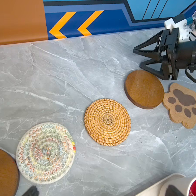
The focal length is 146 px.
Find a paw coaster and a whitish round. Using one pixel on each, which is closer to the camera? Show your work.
Paw coaster: pixel (184, 105), depth ≈ 39.2 cm
Whitish round: pixel (45, 153), depth ≈ 27.2 cm
Compare the depths: 27.2 < 39.2
Closer: whitish round
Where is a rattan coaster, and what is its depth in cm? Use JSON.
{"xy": [107, 121], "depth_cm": 32.6}
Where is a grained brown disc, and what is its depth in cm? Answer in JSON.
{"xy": [144, 89], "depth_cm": 38.0}
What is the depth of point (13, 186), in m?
0.237
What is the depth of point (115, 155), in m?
0.303
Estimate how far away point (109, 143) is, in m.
0.307
